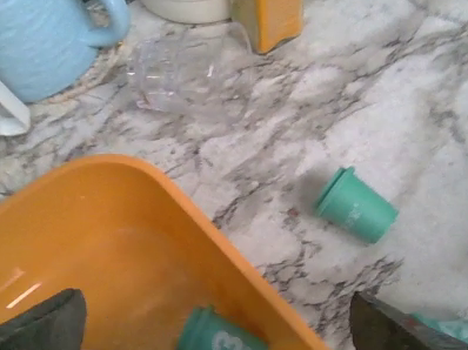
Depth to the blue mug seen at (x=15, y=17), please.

roughly 298 mm

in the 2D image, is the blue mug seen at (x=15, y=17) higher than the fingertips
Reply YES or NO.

YES

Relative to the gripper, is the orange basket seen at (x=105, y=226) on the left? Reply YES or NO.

YES

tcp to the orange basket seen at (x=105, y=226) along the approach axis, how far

roughly 111 mm

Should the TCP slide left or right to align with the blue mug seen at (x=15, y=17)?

left

